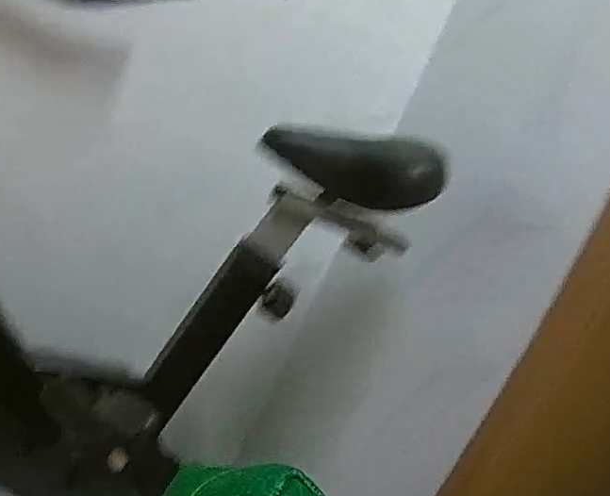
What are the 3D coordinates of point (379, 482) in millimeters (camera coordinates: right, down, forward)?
(106, 320, 933)

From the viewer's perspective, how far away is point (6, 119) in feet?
3.29

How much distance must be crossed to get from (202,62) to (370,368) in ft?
1.77

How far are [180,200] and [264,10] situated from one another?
0.34 m

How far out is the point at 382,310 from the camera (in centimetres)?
108.3

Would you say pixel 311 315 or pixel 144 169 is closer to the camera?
pixel 144 169

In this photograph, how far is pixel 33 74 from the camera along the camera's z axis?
3.282 ft

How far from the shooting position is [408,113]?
1.20 m

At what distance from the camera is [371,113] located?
47.10 inches

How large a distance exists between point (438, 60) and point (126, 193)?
561mm

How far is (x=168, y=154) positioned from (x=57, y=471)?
1.692 ft

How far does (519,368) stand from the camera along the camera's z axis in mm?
770

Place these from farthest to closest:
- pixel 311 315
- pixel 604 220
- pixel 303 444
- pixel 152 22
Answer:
pixel 311 315, pixel 303 444, pixel 152 22, pixel 604 220

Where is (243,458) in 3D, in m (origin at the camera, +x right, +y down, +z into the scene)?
(-0.118, 0.407, 1.323)

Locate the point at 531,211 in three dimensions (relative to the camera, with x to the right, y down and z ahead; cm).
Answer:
(28.2, -5.3, 85.6)

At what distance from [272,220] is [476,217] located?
28.1 cm

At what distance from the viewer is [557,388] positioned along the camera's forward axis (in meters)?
0.71

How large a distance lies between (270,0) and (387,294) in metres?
0.50

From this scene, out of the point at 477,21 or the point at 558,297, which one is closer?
the point at 558,297

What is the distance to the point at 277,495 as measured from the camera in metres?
0.13

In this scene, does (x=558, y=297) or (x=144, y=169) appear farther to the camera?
(x=144, y=169)

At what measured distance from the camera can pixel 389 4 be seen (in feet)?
3.75

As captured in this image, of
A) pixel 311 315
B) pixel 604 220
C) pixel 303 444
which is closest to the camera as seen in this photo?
pixel 604 220
